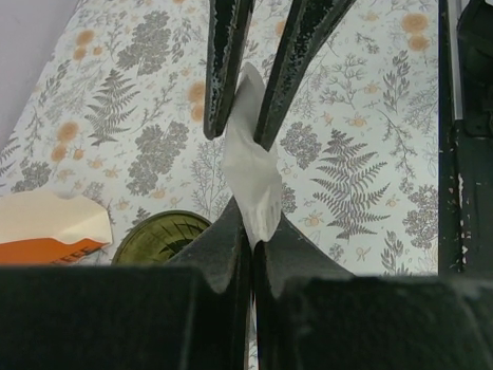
fingertips → the coffee filter:
4.2cm
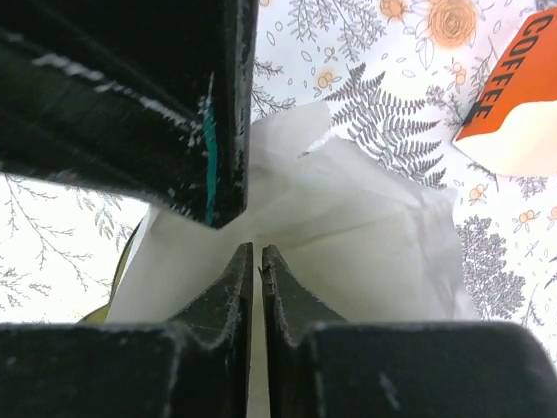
fingertips → the orange-and-cream pack:
26.5cm
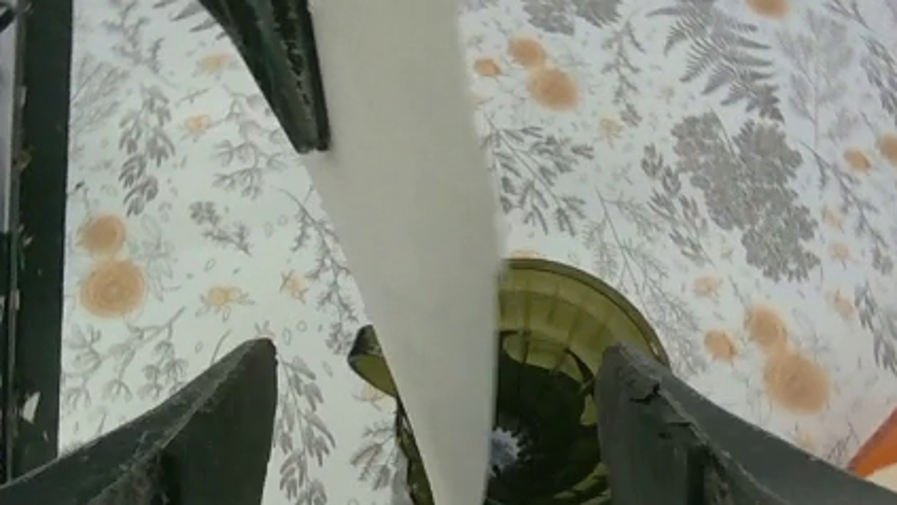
fingertips → the dripper at pixel column 560, row 368:
21.7cm
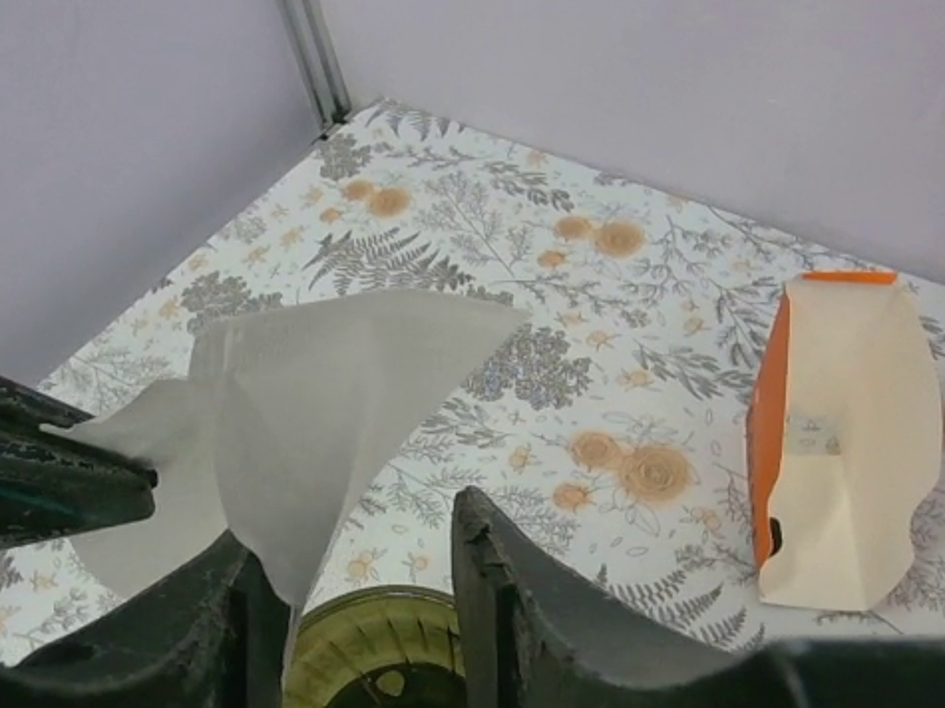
fingertips → the orange-and-cream wedge-shaped pack:
43.0cm
